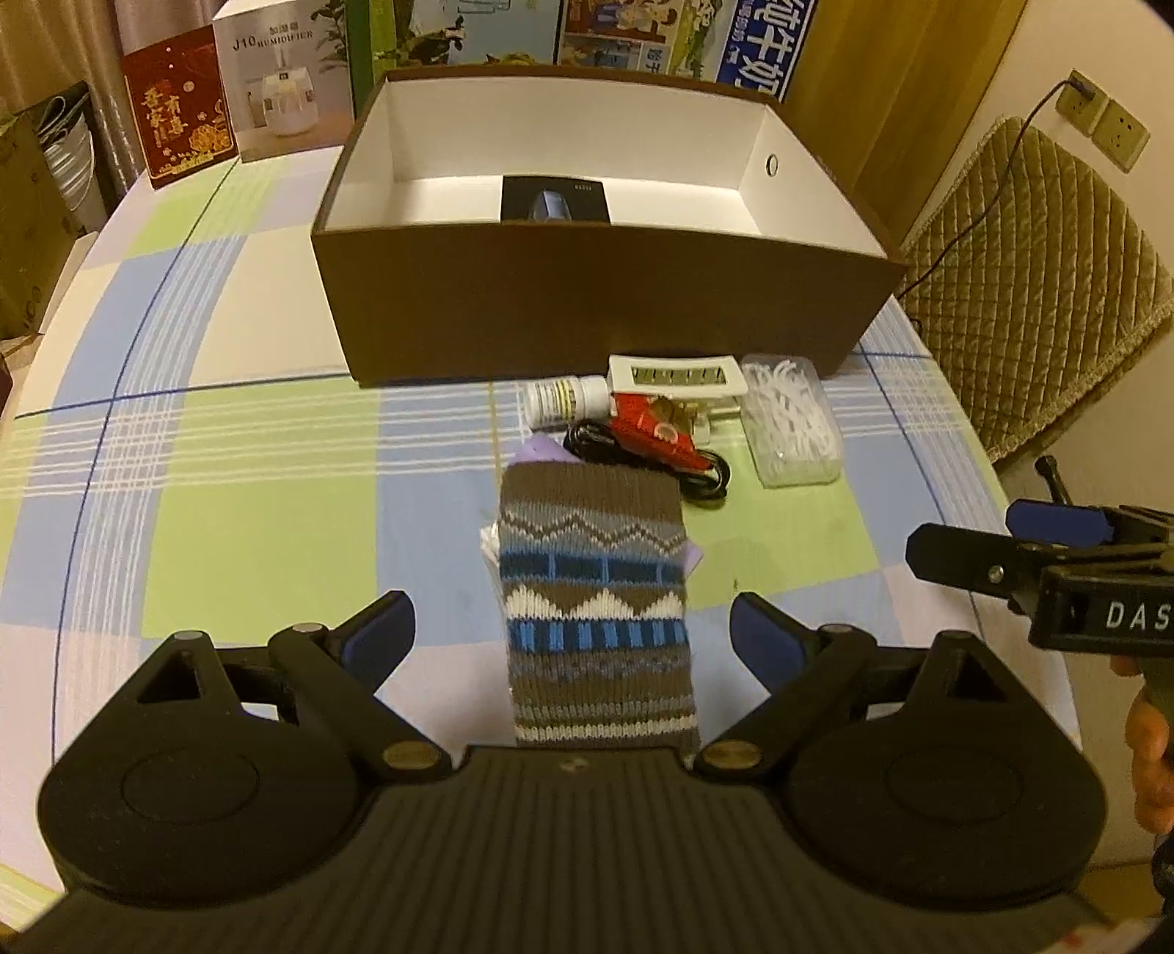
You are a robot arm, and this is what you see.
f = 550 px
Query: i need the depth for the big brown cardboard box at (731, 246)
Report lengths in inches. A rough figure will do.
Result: 10in.
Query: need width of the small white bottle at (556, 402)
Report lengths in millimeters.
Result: 27mm.
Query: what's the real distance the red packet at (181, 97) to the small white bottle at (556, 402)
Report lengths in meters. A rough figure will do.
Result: 0.52m.
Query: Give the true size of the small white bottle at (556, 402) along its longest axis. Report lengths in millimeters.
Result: 50mm.
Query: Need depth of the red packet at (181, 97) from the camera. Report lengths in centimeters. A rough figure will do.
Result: 35cm.
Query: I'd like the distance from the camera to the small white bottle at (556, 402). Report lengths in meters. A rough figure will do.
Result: 0.31m.
